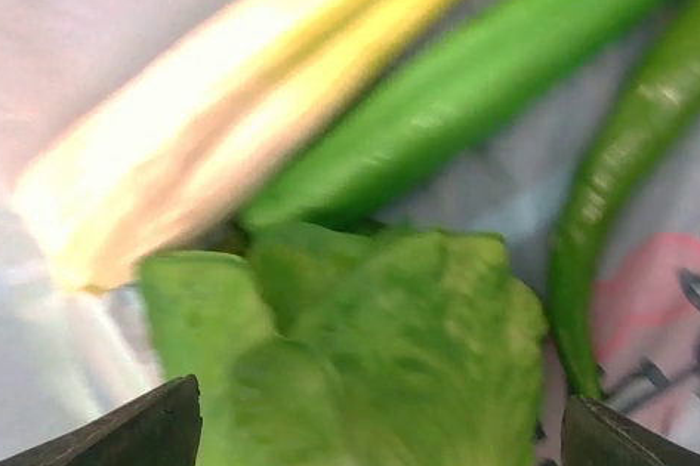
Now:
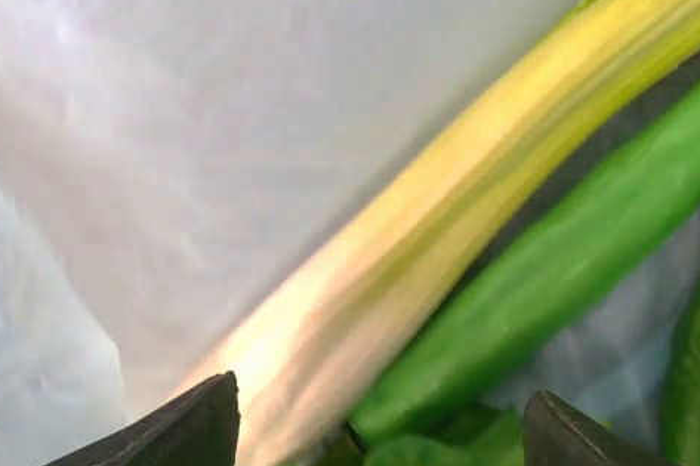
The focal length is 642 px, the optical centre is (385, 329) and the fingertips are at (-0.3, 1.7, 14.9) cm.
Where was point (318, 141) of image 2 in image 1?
out of view
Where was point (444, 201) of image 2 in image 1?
out of view
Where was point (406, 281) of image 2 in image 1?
[317, 63]
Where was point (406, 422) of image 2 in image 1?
[300, 218]
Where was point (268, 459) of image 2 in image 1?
[149, 242]
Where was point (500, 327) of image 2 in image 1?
[408, 133]
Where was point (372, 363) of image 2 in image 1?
[273, 155]
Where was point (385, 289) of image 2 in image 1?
[294, 67]
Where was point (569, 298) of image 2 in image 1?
[482, 111]
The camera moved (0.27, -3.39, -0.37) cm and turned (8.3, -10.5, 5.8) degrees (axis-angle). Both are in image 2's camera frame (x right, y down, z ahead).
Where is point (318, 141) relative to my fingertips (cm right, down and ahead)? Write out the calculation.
In image 1: out of view, so can't triangulate
Depth ≈ 23.8 cm
Right of the camera = (x - centre x) * depth / focal length = (318 - 385) * 23.8 / 642 = -2.5 cm
Down from the camera = (y - centre y) * depth / focal length = (141 - 329) * 23.8 / 642 = -7.0 cm
Offset = (right, down, depth) - fingertips = (-2.5, -7.0, 23.8) - (-0.3, 1.7, 14.9) = (-2.2, -8.7, 8.9) cm
Between the fingers? no
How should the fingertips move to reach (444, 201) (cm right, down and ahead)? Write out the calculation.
In image 1: out of view, so can't triangulate
Depth ≈ 18.7 cm
Right of the camera = (x - centre x) * depth / focal length = (444 - 385) * 18.7 / 642 = 1.7 cm
Down from the camera = (y - centre y) * depth / focal length = (201 - 329) * 18.7 / 642 = -3.7 cm
Offset = (right, down, depth) - fingertips = (1.7, -3.7, 18.7) - (-0.3, 1.7, 14.9) = (2.0, -5.4, 3.8) cm
Between the fingers? no
